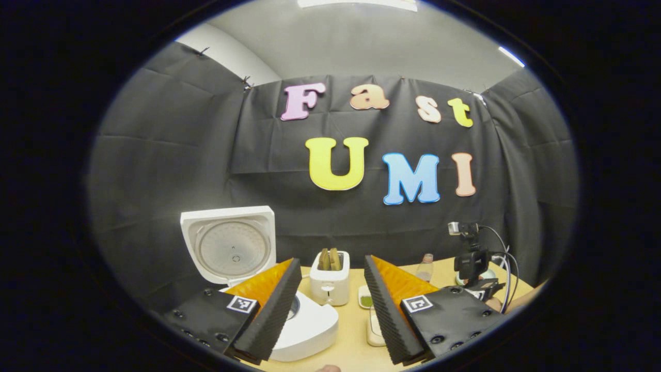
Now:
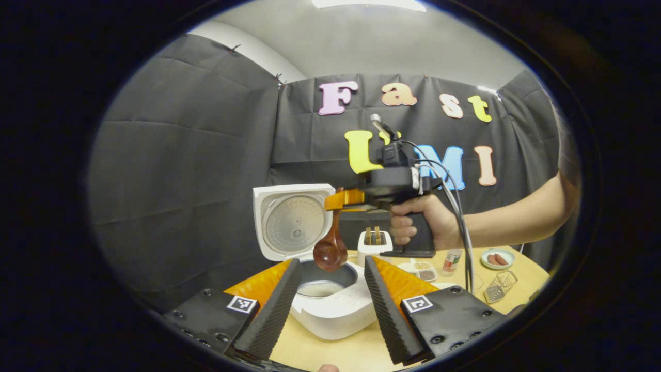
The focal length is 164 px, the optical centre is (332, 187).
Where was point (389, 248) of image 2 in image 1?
[345, 273]
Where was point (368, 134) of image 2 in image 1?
[332, 142]
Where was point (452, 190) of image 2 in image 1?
[425, 202]
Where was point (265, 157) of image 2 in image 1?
[223, 167]
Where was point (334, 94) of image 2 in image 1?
[299, 98]
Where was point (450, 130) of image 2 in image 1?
[425, 136]
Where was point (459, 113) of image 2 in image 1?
[437, 118]
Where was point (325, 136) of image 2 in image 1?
[285, 144]
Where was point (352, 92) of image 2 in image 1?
[318, 95]
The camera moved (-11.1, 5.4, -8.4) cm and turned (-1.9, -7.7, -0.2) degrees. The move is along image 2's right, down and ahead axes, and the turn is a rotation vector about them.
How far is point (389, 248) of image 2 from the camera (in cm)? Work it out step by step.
Match in image 1: (345, 273)
Lens distortion: too large to triangulate
Depth ≈ 56.2 cm
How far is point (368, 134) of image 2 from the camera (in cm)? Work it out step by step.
Match in image 1: (332, 142)
Lens distortion: too large to triangulate
Depth ≈ 96.3 cm
